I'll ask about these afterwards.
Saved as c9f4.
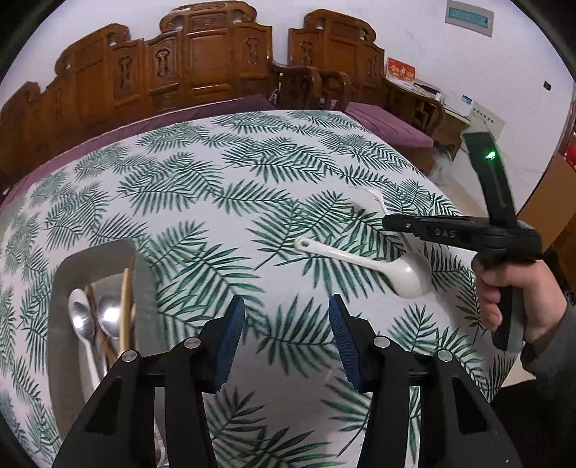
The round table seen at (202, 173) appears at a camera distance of 34.1 cm.
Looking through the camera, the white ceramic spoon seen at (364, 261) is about 24.7 cm away.
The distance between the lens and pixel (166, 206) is 28.5 cm.
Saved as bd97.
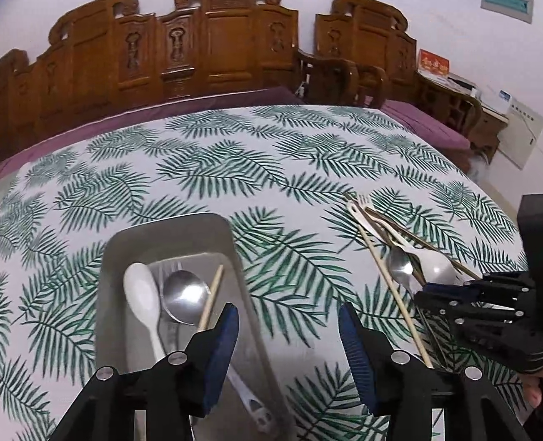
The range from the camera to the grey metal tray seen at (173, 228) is 23.6 cm.
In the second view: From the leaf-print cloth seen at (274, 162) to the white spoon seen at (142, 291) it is 28.7 cm.
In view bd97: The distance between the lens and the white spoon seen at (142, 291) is 20.8 cm.
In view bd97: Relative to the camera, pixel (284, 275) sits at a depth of 25.1 cm.
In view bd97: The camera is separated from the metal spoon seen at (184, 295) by 20.6 cm.
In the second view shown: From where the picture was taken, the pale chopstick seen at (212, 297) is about 21.8 cm away.
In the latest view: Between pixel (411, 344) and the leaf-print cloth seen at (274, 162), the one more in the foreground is pixel (411, 344).
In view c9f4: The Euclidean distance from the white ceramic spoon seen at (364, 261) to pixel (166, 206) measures 27.8 cm.
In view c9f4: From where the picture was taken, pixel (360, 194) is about 34.0 cm away.
